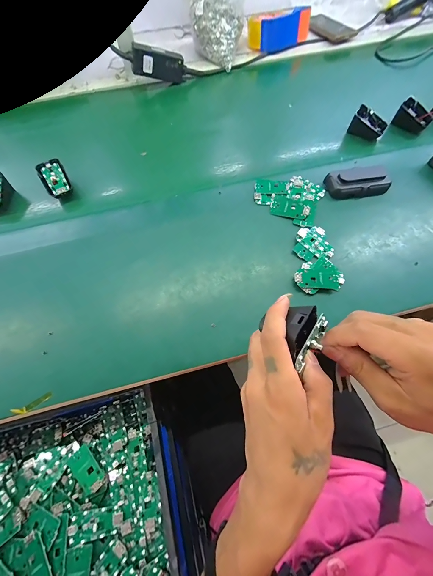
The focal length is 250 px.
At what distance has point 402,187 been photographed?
1.474 feet

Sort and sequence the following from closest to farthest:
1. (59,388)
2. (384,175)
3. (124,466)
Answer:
(59,388) → (124,466) → (384,175)

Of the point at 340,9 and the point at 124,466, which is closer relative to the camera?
the point at 124,466

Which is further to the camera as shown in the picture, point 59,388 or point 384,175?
point 384,175

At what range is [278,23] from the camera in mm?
623

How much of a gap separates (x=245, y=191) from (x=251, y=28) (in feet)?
1.80

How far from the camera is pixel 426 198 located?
1.462 ft

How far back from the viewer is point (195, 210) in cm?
43.6

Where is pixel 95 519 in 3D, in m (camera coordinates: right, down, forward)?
(-0.159, 0.303, 0.323)

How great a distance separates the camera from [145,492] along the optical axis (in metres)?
0.34

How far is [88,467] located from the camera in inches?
14.04

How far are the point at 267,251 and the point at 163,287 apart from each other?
17.4 centimetres

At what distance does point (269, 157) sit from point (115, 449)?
32.65 inches

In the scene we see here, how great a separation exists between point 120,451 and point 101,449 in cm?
3.2

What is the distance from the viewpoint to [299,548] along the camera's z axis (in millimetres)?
299

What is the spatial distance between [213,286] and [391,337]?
23.9 cm

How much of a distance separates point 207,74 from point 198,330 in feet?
2.24

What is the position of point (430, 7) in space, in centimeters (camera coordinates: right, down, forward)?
(63.9, -83.9, 73.5)

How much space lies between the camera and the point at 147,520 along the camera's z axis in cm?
33.2

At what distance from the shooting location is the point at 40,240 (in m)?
0.41

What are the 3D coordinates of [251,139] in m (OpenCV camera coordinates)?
(0.107, -0.450, 0.744)

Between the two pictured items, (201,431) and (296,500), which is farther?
(201,431)

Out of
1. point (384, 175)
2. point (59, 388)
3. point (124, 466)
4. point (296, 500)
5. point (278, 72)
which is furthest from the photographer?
point (278, 72)
